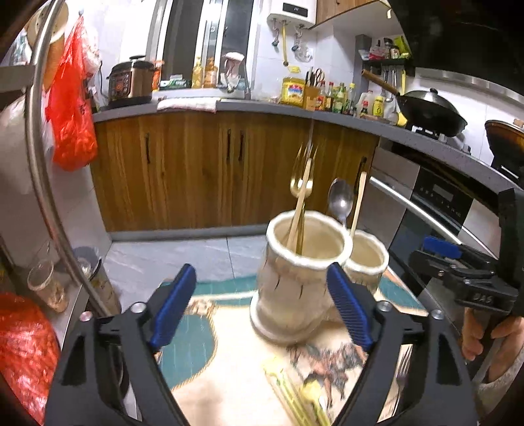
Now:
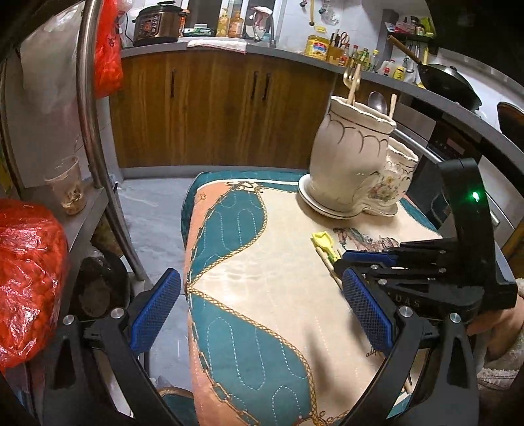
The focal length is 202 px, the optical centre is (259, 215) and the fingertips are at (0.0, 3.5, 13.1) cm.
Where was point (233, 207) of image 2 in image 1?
[185, 335]
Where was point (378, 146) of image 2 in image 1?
[322, 289]
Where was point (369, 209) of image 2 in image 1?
[329, 319]
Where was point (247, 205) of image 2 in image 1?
[198, 332]
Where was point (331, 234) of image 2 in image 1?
[282, 355]
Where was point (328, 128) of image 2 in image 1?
[264, 270]
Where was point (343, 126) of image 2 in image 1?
[278, 273]
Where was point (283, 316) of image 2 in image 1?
out of view
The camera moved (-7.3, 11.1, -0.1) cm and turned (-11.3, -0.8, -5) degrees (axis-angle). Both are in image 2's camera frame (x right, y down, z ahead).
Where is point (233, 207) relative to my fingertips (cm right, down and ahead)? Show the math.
Same point in image 1: (185, 335)
Lens distortion: too large to triangulate
Estimated depth ≈ 24.7 cm
Right of the camera = (x − centre x) × depth / focal length = (233 − 259) × 24.7 / 202 = -3.2 cm
Down from the camera = (y − centre y) × depth / focal length = (207 − 215) × 24.7 / 202 = -1.0 cm
Offset = (right, down, depth) − fingertips = (-3.2, -1.0, 24.7) − (0.0, 3.5, 13.1) = (-3.2, -4.5, 11.6) cm
Would closing now pinch that exact spot? no
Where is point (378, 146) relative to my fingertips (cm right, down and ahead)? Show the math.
Same point in image 1: (322, 289)
Lens distortion: too large to triangulate
Estimated depth ≈ 18.3 cm
Right of the camera ≈ 12.9 cm
Down from the camera ≈ -7.5 cm
Offset = (right, down, depth) − fingertips = (12.9, -7.5, 18.3) − (0.0, 3.5, 13.1) = (12.9, -11.0, 5.2) cm
Would closing now pinch that exact spot? no
